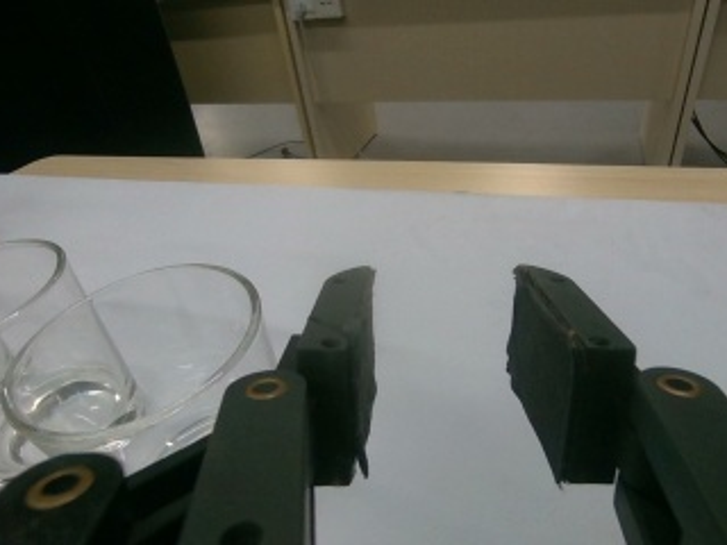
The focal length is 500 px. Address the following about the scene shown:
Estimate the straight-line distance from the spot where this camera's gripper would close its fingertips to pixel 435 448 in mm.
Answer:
110

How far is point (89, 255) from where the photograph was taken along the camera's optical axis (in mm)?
379

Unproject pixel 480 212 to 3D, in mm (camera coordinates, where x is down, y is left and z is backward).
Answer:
(-43, -83, -345)

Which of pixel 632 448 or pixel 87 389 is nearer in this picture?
pixel 632 448

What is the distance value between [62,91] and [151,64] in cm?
23.4

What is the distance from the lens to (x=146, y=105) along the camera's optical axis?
1481 mm

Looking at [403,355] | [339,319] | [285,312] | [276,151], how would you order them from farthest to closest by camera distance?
1. [276,151]
2. [285,312]
3. [403,355]
4. [339,319]

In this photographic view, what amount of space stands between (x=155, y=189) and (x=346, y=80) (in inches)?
52.80

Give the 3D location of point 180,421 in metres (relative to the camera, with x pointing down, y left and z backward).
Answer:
(0.038, 0.046, -0.128)

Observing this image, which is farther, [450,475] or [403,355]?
[403,355]

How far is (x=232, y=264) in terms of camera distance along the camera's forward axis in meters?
0.338

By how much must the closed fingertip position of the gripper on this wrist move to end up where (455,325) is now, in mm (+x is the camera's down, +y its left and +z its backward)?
(21, -31, -144)

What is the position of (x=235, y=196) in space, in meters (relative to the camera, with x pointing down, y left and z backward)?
(-0.064, 0.107, -0.424)

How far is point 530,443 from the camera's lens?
0.194 metres

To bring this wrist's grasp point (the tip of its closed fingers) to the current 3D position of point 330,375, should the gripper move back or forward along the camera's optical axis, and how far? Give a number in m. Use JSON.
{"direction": "back", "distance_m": 0.036}

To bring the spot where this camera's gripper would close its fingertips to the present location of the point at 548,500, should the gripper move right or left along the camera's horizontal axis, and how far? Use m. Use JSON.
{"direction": "right", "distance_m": 0.050}

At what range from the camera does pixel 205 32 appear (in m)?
1.744

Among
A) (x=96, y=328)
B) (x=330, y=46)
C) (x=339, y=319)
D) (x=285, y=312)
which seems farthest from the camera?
(x=330, y=46)

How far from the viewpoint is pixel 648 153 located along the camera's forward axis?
168.1cm

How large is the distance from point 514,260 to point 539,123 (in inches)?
83.72

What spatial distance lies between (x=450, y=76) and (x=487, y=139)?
0.656 metres

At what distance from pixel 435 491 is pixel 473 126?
2.274 meters

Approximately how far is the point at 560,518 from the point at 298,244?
235 mm

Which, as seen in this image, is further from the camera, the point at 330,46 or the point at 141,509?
the point at 330,46

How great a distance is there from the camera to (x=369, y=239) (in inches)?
13.27

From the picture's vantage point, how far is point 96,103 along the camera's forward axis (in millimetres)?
1443

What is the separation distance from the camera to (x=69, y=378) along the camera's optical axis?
0.556 feet
